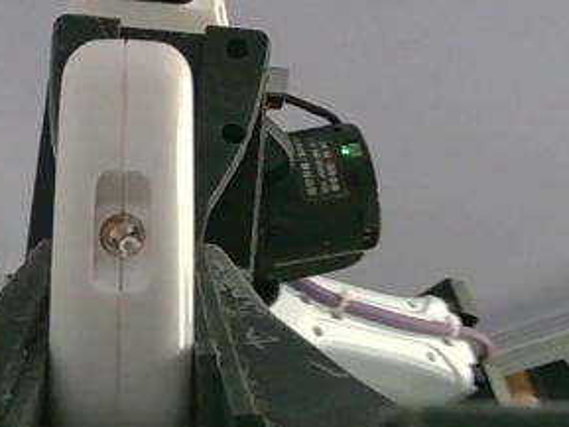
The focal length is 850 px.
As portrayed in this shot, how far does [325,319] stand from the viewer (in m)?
0.472

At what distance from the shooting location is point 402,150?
84.6 cm

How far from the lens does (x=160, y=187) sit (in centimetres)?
9.9

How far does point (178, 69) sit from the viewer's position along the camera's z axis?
4.06 inches

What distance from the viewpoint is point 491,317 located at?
0.936 metres

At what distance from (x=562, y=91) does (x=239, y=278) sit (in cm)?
76.2

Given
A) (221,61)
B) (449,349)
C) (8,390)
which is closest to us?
(8,390)

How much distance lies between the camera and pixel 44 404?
0.314ft

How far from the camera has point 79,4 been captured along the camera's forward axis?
288 millimetres

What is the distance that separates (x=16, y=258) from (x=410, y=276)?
410mm

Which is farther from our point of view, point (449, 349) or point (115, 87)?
point (449, 349)

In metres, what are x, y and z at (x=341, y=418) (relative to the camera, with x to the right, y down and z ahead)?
(0.005, 0.018, 0.080)

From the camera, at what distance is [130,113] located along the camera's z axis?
0.100 meters

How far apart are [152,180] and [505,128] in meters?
0.781

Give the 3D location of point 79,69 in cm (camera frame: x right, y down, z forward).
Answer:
(-2.5, -1.8, 10.0)

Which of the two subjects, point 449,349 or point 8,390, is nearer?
point 8,390

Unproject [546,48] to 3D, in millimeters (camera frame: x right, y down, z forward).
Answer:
(235, -153, 811)

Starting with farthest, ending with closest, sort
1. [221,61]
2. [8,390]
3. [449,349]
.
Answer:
[449,349] → [221,61] → [8,390]

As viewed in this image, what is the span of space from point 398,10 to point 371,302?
0.373m

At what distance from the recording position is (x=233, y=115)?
9.87 inches

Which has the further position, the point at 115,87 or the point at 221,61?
the point at 221,61

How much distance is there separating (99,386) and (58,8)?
724 millimetres

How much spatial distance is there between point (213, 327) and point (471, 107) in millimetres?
757
